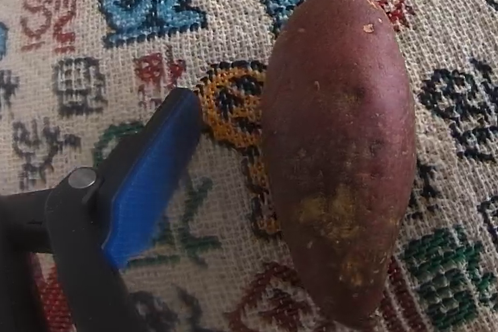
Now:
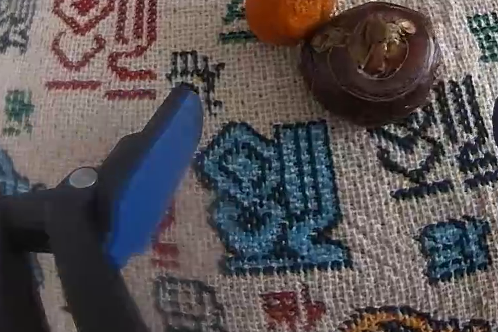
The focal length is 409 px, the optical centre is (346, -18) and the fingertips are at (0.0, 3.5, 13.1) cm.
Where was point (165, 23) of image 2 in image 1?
out of view
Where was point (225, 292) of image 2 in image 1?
[106, 62]
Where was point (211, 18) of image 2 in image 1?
out of view
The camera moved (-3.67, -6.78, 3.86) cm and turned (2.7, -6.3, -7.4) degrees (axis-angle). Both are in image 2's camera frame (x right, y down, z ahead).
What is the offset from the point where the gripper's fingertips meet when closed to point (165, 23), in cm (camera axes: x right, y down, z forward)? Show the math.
In image 1: out of view, so can't triangulate
Depth by eye ≈ 14.4 cm
Right of the camera ≈ -6.9 cm
Down from the camera ≈ 1.6 cm
Offset = (right, down, depth) - fingertips = (-6.9, 1.6, 14.4) - (0.0, 3.5, 13.1) = (-6.9, -1.9, 1.3) cm
Between the fingers? no
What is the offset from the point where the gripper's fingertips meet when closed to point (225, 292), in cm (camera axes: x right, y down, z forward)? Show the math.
In image 1: (106, 62)
Lens distortion: too large to triangulate
Depth by eye ≈ 9.1 cm
Right of the camera ≈ -3.6 cm
Down from the camera ≈ 9.2 cm
Offset = (right, down, depth) - fingertips = (-3.6, 9.2, 9.1) - (0.0, 3.5, 13.1) = (-3.6, 5.7, -4.0) cm
Between the fingers? no
